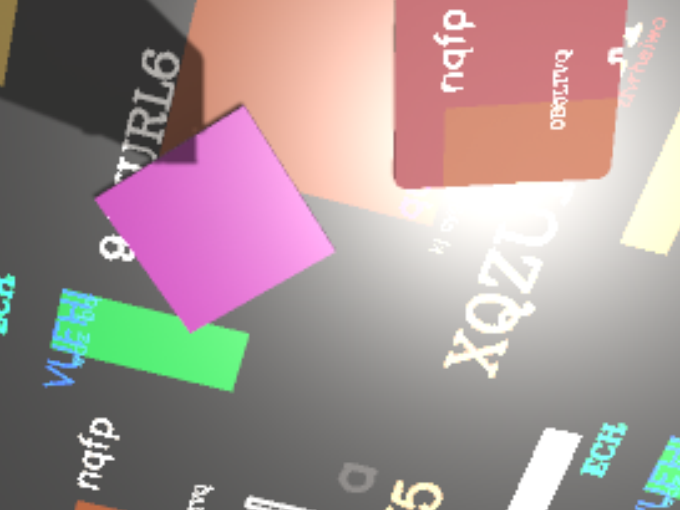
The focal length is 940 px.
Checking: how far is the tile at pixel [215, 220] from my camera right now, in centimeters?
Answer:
24.2cm.
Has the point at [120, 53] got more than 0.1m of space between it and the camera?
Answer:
Yes.
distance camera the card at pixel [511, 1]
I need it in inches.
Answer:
Close to 9.1in.
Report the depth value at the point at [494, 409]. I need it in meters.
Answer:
Somewhere near 0.273m.
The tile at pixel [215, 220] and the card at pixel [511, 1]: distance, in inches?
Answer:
I get 3.5in.
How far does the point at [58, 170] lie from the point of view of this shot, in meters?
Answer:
Estimated at 0.235m.
